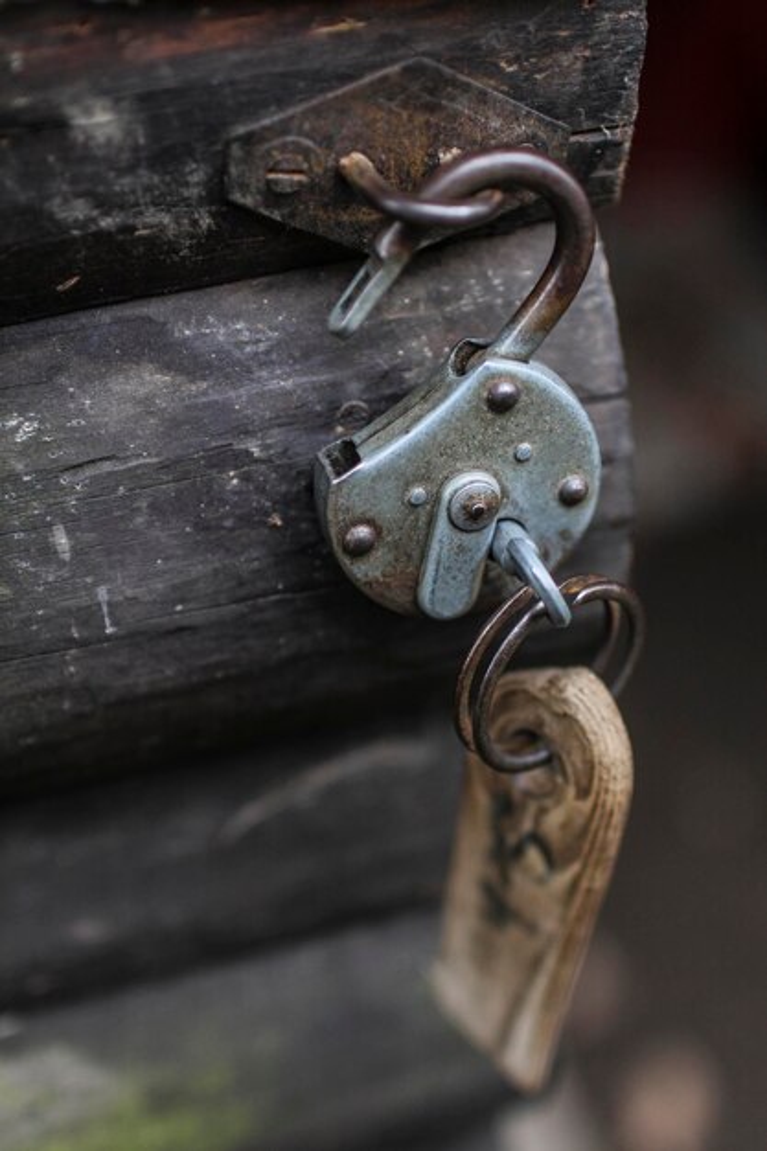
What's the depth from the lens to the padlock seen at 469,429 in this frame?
I'd say 46.6 cm.
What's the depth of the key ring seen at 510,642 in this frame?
I'd say 47.4 cm.
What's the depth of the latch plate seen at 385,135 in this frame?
I'd say 45.6 cm.
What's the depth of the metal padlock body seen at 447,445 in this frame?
I'd say 46.6 cm.
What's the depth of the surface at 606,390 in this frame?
I'd say 51.1 cm.
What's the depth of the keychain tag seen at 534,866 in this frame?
I'd say 54.9 cm.
